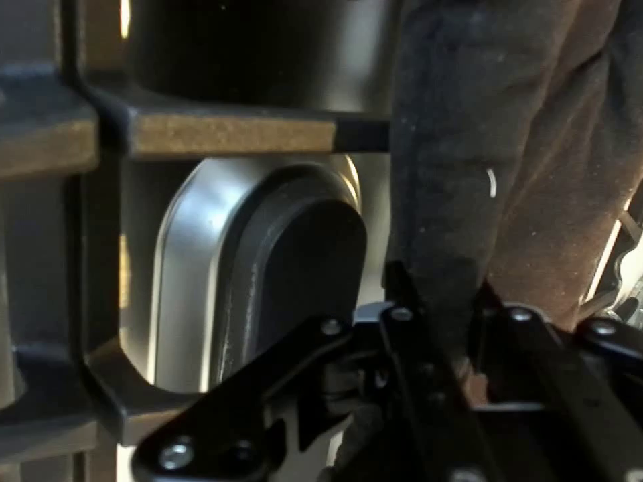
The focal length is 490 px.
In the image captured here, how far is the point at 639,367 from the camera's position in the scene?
0.106m

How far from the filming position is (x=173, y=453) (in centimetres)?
8.4

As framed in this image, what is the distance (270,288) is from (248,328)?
0.021m

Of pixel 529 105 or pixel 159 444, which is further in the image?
pixel 529 105

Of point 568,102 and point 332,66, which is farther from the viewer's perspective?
point 332,66

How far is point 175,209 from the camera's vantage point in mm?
204

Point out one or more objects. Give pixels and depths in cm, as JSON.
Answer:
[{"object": "mitt", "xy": [453, 148], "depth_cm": 13.1}]

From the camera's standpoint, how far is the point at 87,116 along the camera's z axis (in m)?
0.097

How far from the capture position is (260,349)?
0.222 metres

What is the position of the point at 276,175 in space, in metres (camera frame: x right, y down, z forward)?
(-0.019, -0.028, 0.214)

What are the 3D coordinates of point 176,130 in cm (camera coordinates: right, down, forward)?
(-3.2, -2.4, 10.9)

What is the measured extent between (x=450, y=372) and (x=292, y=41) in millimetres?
164

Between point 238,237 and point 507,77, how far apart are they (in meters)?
0.126

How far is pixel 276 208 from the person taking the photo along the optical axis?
208mm

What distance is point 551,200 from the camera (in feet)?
0.603

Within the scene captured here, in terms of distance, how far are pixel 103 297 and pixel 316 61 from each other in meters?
0.142

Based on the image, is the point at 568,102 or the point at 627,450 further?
the point at 568,102

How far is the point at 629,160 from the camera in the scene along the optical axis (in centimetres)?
19.7
